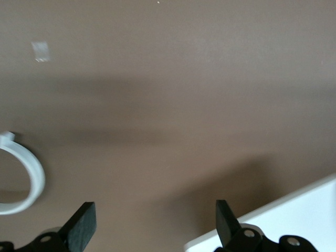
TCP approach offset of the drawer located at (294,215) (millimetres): 143
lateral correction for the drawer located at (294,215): right
